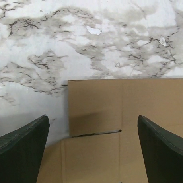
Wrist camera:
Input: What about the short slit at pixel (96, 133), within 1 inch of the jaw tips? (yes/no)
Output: no
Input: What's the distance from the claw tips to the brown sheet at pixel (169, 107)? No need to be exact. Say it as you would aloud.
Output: four inches
